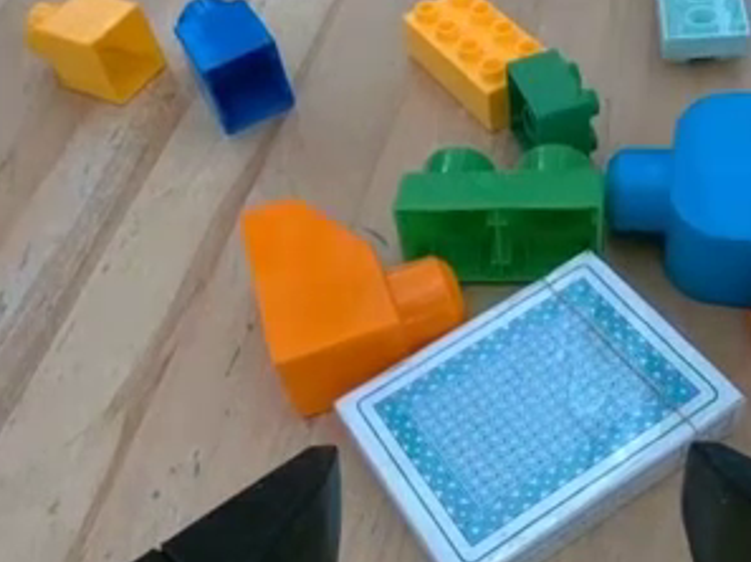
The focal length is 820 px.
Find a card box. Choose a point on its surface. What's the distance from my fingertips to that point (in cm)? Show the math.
Where the fingertips would meet: at (510, 474), depth ≈ 10.9 cm
Card box: at (539, 418), depth ≈ 21.9 cm
Forward = object depth − fingertip depth = 21.9 − 10.9 = 11.0 cm
Right of the fingertips ≈ 1.9 cm
Down from the fingertips ≈ 0.4 cm
Straight-line distance = √(forward² + right² + down²) = √(11.0² + 1.9² + 0.4²) = 11.2 cm
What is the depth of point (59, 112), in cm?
36.0
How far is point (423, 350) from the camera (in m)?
0.236
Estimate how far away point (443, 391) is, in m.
0.228
